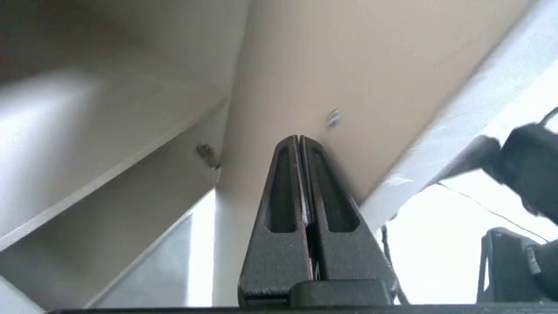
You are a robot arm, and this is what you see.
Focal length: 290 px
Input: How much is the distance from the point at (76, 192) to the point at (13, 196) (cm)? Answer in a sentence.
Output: It comes to 5 cm.
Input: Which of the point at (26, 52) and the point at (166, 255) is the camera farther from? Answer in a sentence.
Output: The point at (166, 255) is the farther one.
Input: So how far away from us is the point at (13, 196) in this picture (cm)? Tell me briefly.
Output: Roughly 29 cm.
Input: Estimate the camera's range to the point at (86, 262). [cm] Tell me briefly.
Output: Estimated at 50 cm.
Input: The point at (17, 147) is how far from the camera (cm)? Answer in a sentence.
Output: I'd say 32 cm.
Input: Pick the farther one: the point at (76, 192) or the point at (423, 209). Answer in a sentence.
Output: The more distant is the point at (423, 209).
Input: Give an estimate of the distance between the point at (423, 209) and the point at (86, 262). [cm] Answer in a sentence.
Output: That's roughly 103 cm.
